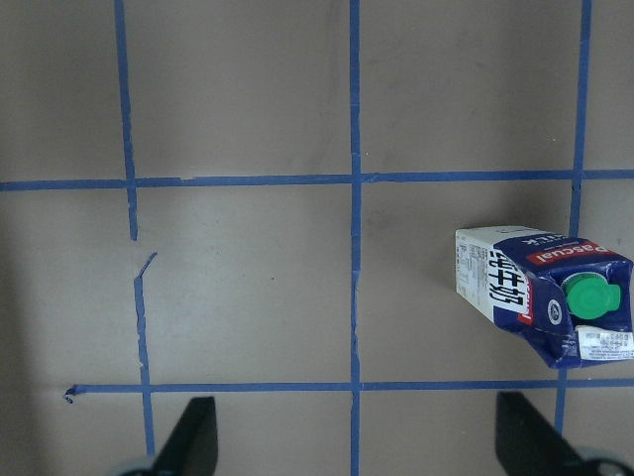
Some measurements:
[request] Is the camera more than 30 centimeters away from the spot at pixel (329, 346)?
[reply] Yes
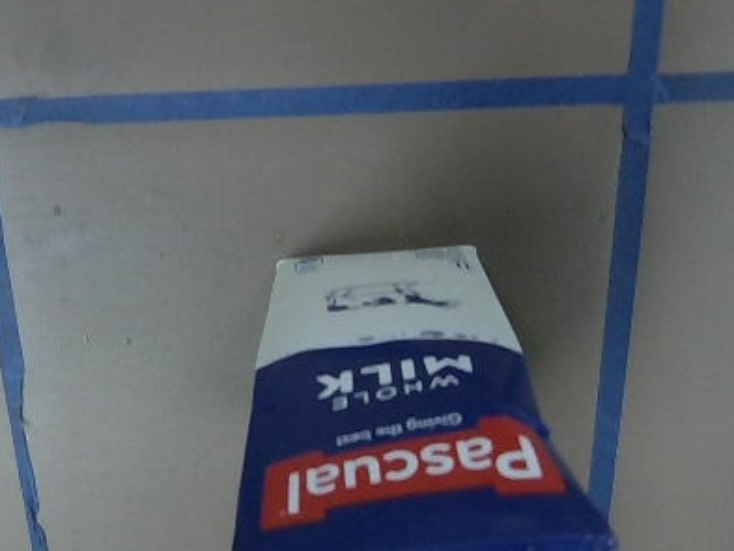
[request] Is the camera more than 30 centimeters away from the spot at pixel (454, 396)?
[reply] No
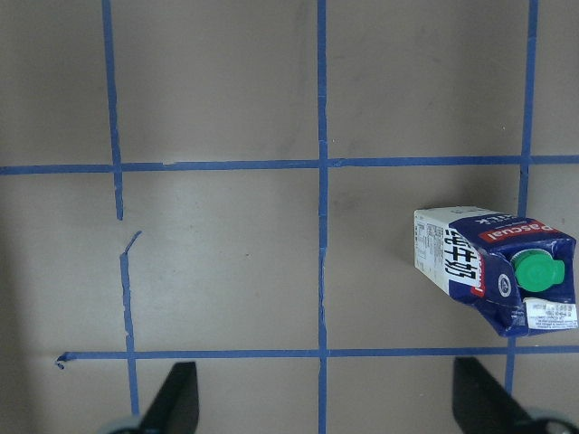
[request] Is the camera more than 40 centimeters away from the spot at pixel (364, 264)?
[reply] Yes
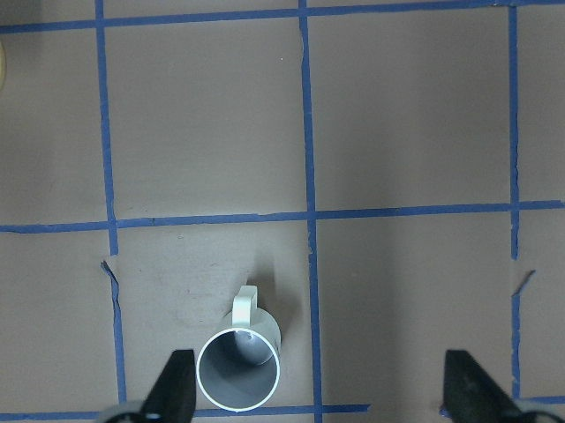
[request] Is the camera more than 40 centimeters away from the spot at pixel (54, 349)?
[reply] Yes
